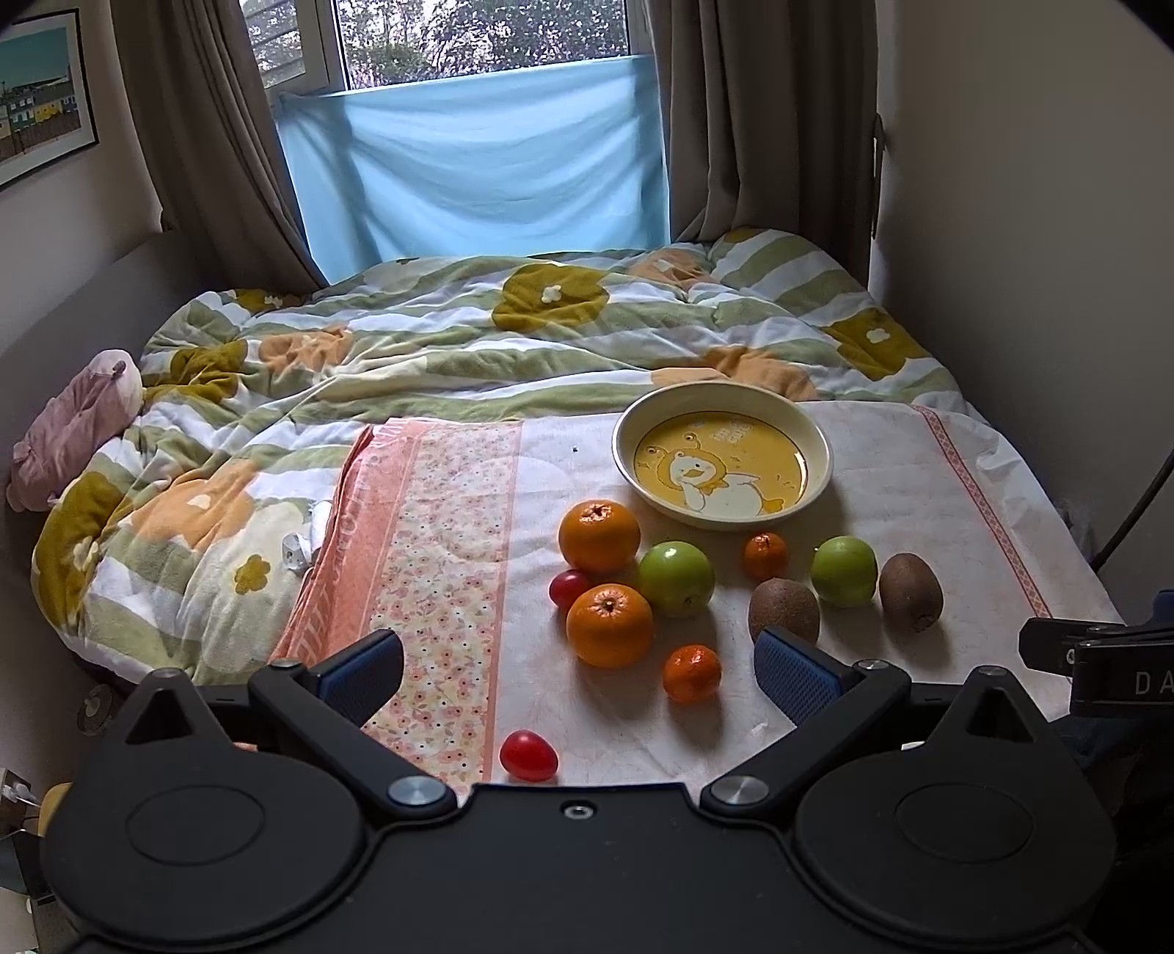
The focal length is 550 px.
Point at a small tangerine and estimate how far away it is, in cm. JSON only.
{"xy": [692, 674], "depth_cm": 33.0}
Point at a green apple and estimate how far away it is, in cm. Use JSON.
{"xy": [676, 578], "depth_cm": 37.0}
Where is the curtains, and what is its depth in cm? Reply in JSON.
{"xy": [764, 111], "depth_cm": 105.6}
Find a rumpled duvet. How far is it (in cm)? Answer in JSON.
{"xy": [441, 331], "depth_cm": 111.1}
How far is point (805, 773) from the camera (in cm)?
6.4
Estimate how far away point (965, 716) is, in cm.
6.9
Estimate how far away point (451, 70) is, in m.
1.196
